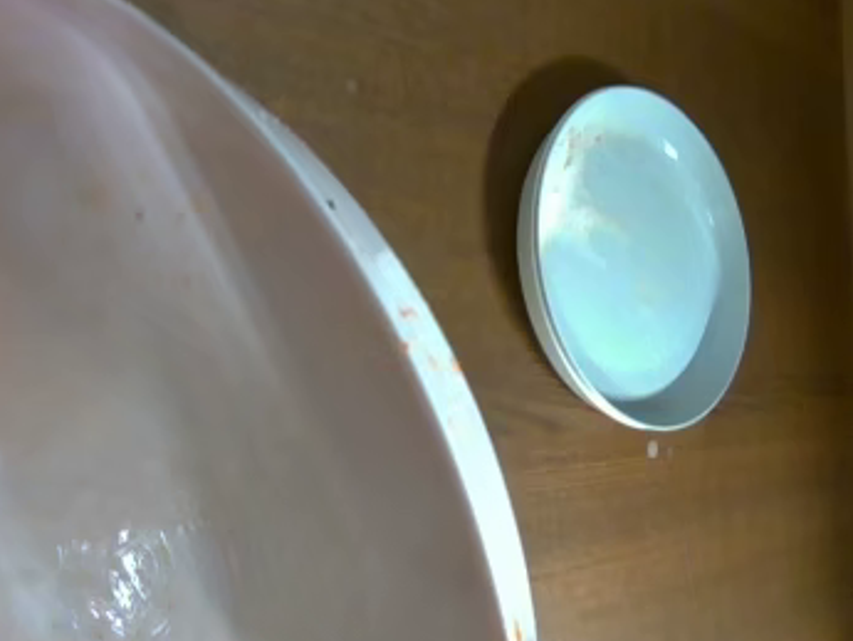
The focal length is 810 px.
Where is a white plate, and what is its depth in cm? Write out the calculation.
Pixel: (634, 236)
Edges: (634, 87), (634, 426)
Size in pixels = 426 - 87 = 339 px
Actual size ≈ 18.7 cm
Distance = focal length * actual size / size in pixels = 810 * 18.7 / 339 = 44.7 cm
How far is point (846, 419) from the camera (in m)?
0.67
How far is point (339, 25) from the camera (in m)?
0.34
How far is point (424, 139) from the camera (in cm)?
36.6
